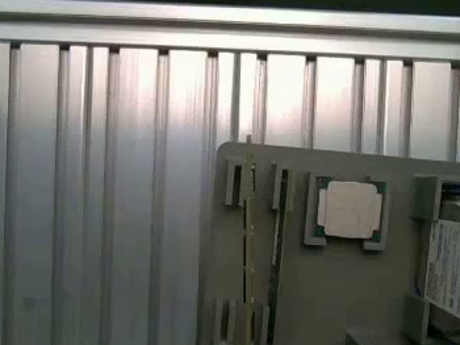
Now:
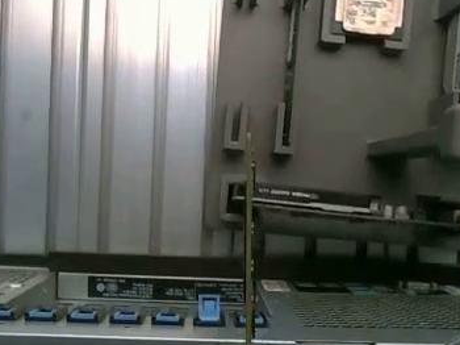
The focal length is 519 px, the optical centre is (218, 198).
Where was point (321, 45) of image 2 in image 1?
[304, 245]
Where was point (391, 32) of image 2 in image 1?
[369, 235]
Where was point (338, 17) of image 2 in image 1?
[320, 222]
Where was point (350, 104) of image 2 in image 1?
[330, 298]
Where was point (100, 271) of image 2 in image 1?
out of view
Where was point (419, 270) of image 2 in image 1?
out of view
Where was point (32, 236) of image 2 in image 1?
out of view
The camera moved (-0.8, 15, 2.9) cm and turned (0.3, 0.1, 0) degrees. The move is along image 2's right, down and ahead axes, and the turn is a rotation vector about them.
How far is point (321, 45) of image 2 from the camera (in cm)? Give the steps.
Match in image 1: (304, 245)
Lens distortion: small
Without the rotation = (304, 245) rotated by (-0.3, -0.1, 0) degrees = (303, 248)
Shift in y = 248 - 45 = 203 px
Pixels from centre = 248 - 198 = 50 px
Depth = (focal length · move down - pixels from centre · move ahead) / shift = (519 · 15 - 50 · 2.9) / 203 = (7785 - 145) / 203 = 7640 / 203 = 37.6 cm
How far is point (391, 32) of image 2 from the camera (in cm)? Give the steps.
Match in image 1: (369, 235)
Lens distortion: small
Without the rotation = (369, 235) rotated by (-0.3, -0.1, 0) degrees = (368, 238)
Shift in y = 238 - 32 = 206 px
Pixels from centre = 238 - 198 = 40 px
Depth = (focal length · move down - pixels from centre · move ahead) / shift = (519 · 15 - 40 · 2.9) / 206 = (7785 - 116) / 206 = 7669 / 206 = 37.2 cm
